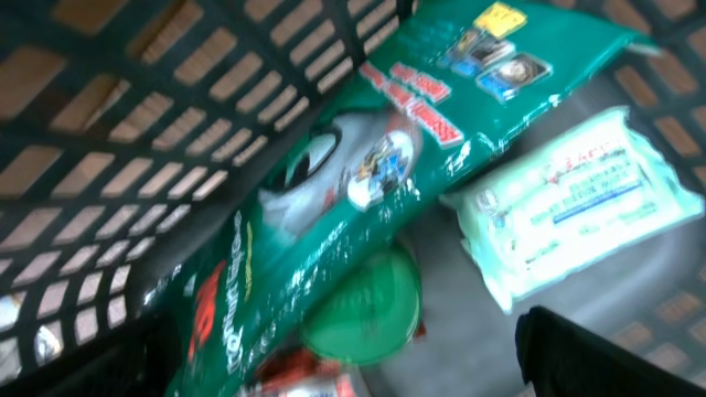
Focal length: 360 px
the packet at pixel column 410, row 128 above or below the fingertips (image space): Above.
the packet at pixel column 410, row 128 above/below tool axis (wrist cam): Up 3.6 cm.
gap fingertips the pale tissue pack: 17.3 cm.
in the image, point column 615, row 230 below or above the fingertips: Above.
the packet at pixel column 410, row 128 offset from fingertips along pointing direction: 6.6 cm.
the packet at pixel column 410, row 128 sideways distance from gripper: Right 2.3 cm.
